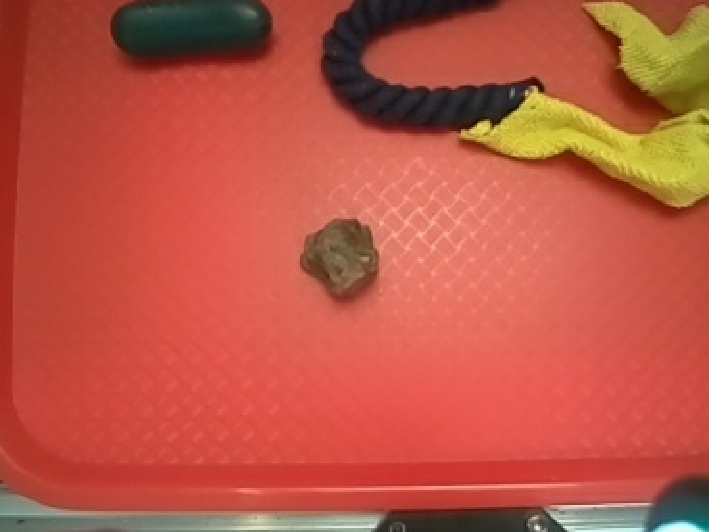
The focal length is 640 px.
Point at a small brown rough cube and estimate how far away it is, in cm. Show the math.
Position in the image: (341, 254)
Opposite edges: (321, 227), (362, 288)
Size in the image = sqrt((362 - 321)**2 + (288 - 227)**2) = 73 px
True size ~ 3.0 cm
Depth = focal length * true size / size in the image = 640 * 3.0 / 73 = 26.3 cm
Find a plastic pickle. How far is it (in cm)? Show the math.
Position in the image: (191, 24)
Opposite edges: (112, 31), (269, 19)
Size in the image = sqrt((269 - 112)**2 + (31 - 19)**2) = 157 px
True size ~ 7.3 cm
Depth = focal length * true size / size in the image = 640 * 7.3 / 157 = 29.8 cm
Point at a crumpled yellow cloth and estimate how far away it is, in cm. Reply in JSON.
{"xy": [677, 164], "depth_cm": 27.3}
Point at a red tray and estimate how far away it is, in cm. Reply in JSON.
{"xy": [410, 435], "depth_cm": 28.3}
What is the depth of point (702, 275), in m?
0.291
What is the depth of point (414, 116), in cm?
28.3
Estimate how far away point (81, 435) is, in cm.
28.2
